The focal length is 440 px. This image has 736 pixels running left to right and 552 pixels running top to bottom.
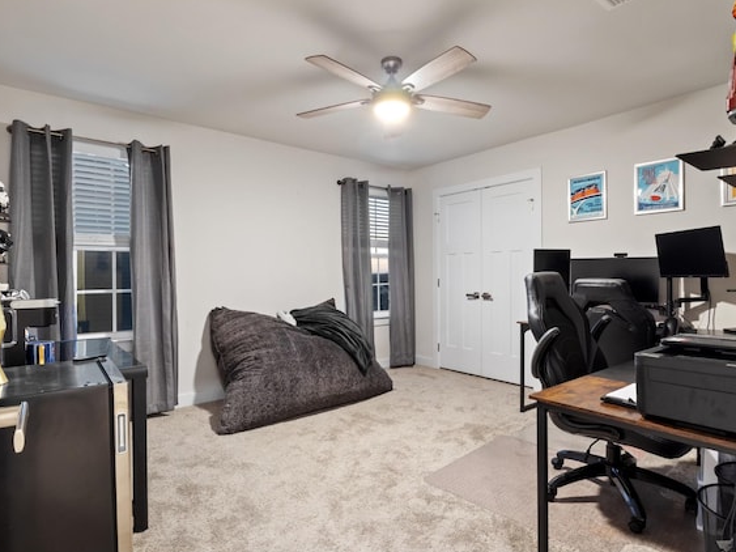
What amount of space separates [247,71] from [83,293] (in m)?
2.18

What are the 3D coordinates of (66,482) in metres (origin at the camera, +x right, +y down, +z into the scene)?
(-0.90, 0.61, 1.33)

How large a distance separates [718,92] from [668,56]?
79 centimetres

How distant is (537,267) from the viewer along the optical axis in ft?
12.4

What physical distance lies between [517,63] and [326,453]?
279 centimetres

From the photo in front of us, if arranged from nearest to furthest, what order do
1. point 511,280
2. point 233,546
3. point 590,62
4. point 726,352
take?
point 726,352
point 233,546
point 590,62
point 511,280

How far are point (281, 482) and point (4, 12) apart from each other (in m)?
2.85

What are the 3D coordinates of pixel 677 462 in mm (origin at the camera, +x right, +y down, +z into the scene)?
(1904, 1144, 2627)

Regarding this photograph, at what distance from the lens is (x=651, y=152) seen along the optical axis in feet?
11.4

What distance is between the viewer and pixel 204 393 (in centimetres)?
401

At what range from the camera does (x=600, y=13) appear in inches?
87.5

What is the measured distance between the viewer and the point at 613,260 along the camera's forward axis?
3.44 meters

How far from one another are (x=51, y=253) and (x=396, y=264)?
3401 millimetres

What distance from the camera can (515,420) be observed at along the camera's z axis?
3410mm

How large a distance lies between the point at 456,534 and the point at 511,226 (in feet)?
10.7

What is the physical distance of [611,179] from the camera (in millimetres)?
3718

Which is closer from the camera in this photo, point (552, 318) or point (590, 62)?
point (552, 318)

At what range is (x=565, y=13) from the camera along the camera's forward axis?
2.22 meters

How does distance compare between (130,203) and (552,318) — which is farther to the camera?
(130,203)

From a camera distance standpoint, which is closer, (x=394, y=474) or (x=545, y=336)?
(x=545, y=336)

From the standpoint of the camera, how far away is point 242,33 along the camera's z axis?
243 cm

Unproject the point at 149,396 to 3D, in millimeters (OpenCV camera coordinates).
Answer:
(-1770, 982, 3600)

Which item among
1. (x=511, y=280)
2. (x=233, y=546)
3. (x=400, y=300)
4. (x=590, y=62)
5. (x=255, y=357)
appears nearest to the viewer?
(x=233, y=546)
